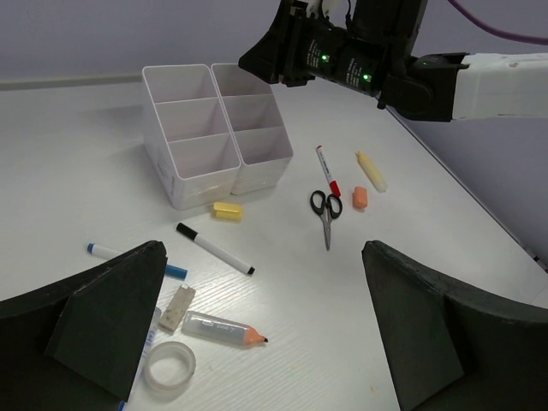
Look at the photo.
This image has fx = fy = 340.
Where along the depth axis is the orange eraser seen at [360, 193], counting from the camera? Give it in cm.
60.9 centimetres or so.
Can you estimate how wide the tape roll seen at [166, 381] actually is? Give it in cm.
About 5.2 centimetres, judging by the image.
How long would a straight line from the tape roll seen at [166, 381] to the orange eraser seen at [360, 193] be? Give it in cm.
Best guess: 43.0 centimetres.
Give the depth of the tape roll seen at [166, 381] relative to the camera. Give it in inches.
13.7 inches, roughly.
